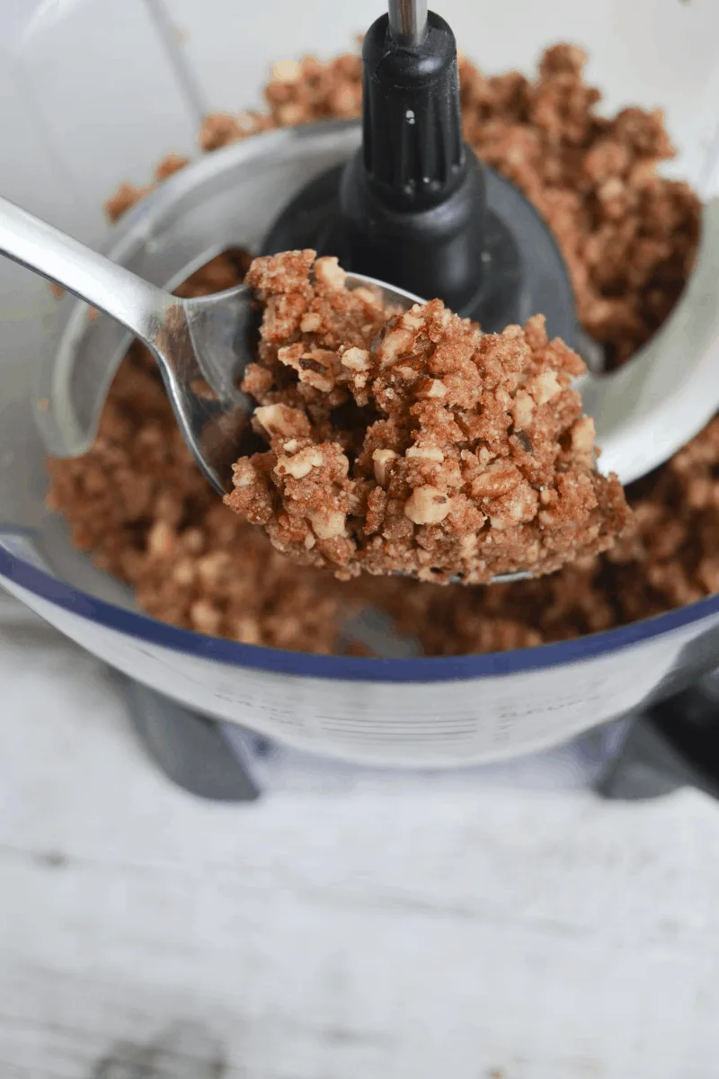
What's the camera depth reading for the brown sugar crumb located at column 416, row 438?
Roughly 0.256 m.

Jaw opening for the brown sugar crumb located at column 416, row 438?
Maybe 0.046 m.

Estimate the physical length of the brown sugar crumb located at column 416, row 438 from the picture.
About 0.065 m.

